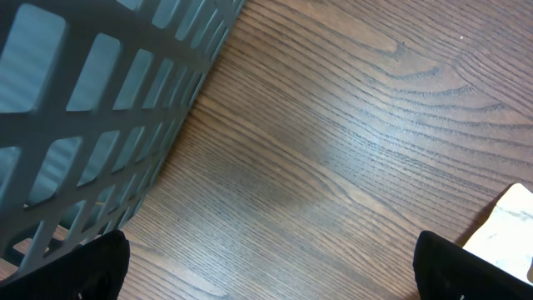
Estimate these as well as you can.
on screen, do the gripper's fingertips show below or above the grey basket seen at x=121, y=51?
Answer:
below
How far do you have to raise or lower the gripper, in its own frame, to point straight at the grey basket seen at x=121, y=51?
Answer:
6 centimetres up
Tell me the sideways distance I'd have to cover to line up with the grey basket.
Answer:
5 centimetres to the left
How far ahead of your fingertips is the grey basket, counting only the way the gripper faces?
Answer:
3 centimetres
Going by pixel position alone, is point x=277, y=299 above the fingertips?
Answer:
no
